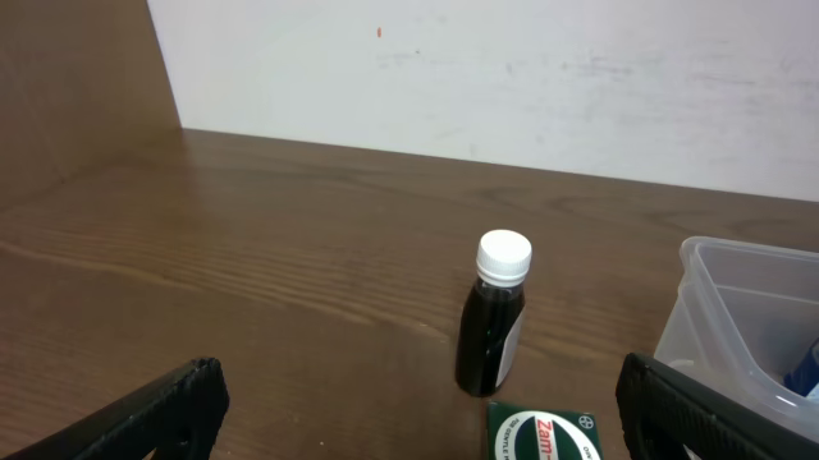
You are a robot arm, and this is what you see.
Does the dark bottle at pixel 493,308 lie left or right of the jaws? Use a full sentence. The dark bottle at pixel 493,308 is positioned to the gripper's right.
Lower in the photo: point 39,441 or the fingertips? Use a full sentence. Point 39,441 is lower in the photo.
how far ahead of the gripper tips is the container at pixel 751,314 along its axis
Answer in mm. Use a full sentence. Looking down the gripper's axis, the fingertips are behind the container at pixel 751,314 by 151 mm.
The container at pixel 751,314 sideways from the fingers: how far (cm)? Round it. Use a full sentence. I need to move sideways to line up with the container at pixel 751,314, and the move is 23 cm to the right.
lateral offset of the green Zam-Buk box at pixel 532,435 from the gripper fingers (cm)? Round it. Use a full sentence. Laterally, the green Zam-Buk box at pixel 532,435 lies away from the gripper tips by 7 cm to the right.
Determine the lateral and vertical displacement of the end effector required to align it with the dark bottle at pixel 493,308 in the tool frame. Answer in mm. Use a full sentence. To line the gripper up with the dark bottle at pixel 493,308 in its own frame, it should move 47 mm to the right and 76 mm down.
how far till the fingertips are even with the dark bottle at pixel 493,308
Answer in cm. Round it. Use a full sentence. Measured along the approach axis, the fingertips are short of the dark bottle at pixel 493,308 by 13 cm.
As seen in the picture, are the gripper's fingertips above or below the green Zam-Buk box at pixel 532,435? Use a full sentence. In the picture, the gripper's fingertips are above the green Zam-Buk box at pixel 532,435.
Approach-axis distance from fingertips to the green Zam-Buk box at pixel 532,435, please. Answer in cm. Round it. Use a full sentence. Only counting the approach direction, the green Zam-Buk box at pixel 532,435 is forward of the fingertip plane by 8 cm.
